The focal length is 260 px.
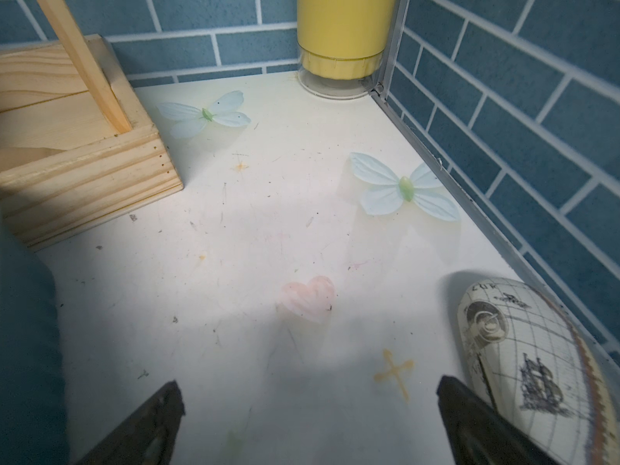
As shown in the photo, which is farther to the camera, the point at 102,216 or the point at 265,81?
the point at 265,81

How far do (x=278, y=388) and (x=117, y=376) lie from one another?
0.295 ft

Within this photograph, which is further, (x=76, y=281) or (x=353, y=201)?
(x=353, y=201)

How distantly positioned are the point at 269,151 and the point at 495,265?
0.221 m

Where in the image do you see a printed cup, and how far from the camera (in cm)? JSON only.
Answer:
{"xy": [531, 371], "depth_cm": 12.7}

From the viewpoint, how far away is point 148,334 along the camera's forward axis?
0.155m

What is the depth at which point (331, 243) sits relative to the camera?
20.6 cm

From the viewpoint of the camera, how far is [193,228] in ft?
0.682

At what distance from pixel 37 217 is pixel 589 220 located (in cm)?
41.9

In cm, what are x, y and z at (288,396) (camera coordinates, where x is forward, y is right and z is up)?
(14.0, -1.2, -8.4)

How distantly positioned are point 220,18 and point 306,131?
18.4cm

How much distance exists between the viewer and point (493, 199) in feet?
0.924

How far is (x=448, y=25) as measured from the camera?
0.966 feet

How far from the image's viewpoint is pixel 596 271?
213mm

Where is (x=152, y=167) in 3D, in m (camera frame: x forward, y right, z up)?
(0.205, -0.124, 0.047)

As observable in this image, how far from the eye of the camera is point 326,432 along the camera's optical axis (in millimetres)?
131

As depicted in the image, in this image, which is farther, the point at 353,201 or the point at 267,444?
the point at 353,201

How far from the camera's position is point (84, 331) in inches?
6.09
